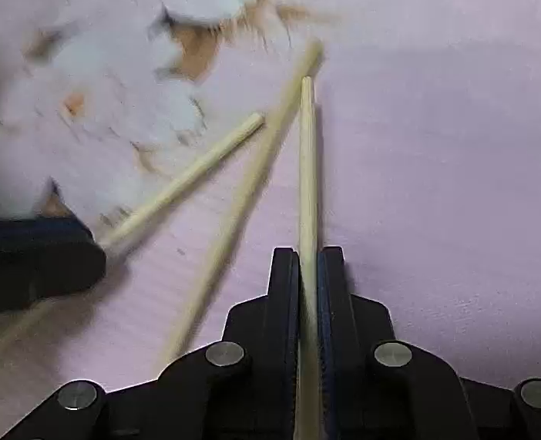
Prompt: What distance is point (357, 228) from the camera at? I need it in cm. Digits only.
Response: 13.4

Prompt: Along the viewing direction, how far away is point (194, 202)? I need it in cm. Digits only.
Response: 14.7

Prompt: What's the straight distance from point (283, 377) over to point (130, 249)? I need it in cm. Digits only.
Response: 8.0

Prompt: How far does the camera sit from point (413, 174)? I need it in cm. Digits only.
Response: 13.8

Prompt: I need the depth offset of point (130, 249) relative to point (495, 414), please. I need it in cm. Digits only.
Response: 7.4

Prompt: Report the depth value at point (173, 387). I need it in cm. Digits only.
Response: 7.4

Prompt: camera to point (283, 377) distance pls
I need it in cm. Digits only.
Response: 8.0

